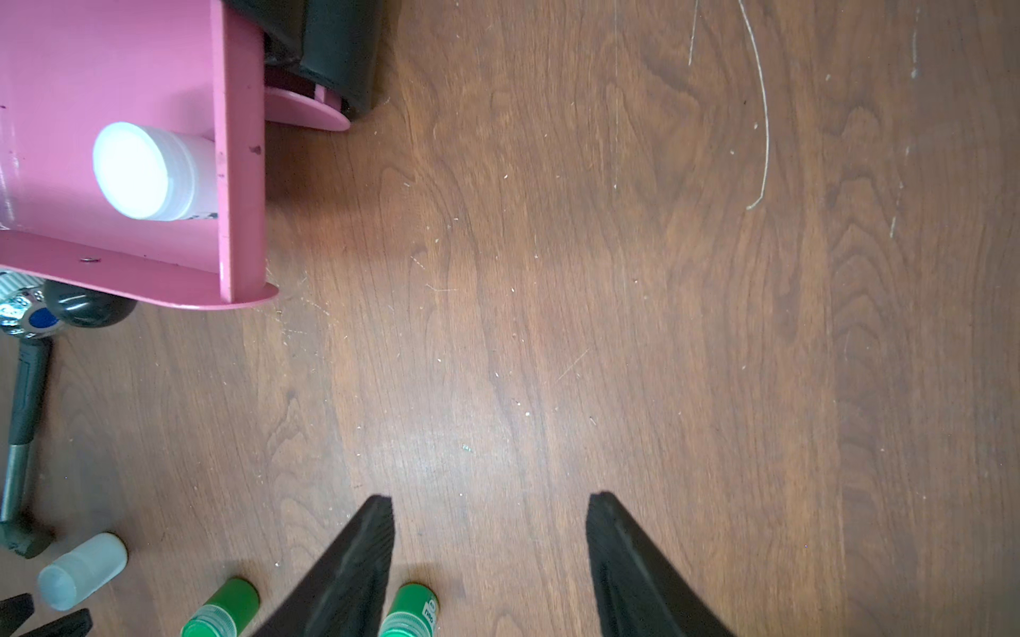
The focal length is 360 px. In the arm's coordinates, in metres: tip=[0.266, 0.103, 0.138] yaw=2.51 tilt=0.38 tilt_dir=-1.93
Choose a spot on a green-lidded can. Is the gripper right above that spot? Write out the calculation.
Green-lidded can: at (228, 611)
Where the gripper would land: (521, 379)
Error right in the picture ~ -0.202 m
Error up in the picture ~ -0.160 m
Picture right, in the arm's axes = (cos(yaw), sin(yaw)) = (cos(2.51), sin(2.51)) = (-0.807, 0.590)
Picture up, in the arm's axes = (-sin(yaw), cos(yaw)) = (-0.590, -0.807)
Move = error right * picture right + error up * picture up = -0.202 * (-0.807, 0.590) + (-0.160) * (-0.590, -0.807) = (0.257, 0.010) m
Target = tip + move = (0.266, 0.103) + (0.257, 0.010) = (0.523, 0.113) m
Length of the move = sqrt(0.257**2 + 0.010**2) = 0.257 m
Lined up (within 0.02 m)? 0.257 >= 0.02, so no
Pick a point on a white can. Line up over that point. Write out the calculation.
White can: at (154, 166)
Where the gripper would land: (521, 379)
Error right in the picture ~ -0.132 m
Error up in the picture ~ 0.096 m
Picture right, in the arm's axes = (cos(yaw), sin(yaw)) = (cos(2.51), sin(2.51)) = (-0.807, 0.590)
Picture up, in the arm's axes = (-sin(yaw), cos(yaw)) = (-0.590, -0.807)
Move = error right * picture right + error up * picture up = -0.132 * (-0.807, 0.590) + 0.096 * (-0.590, -0.807) = (0.050, -0.155) m
Target = tip + move = (0.266, 0.103) + (0.050, -0.155) = (0.316, -0.052) m
Length of the move = sqrt(0.050**2 + (-0.155)**2) = 0.163 m
Lined up already (within 0.02 m)? 0.163 >= 0.02, so no
